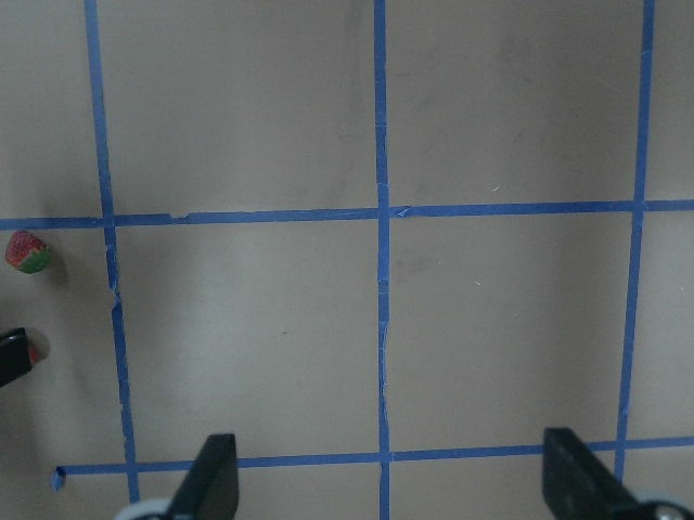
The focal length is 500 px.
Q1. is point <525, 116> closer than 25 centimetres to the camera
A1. No

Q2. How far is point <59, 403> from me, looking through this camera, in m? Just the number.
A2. 0.466

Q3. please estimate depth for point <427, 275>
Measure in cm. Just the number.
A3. 46.3

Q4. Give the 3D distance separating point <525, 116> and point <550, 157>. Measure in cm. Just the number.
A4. 4.3

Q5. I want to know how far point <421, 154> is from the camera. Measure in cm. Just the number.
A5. 44.5

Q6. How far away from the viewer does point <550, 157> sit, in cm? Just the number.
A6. 45.1

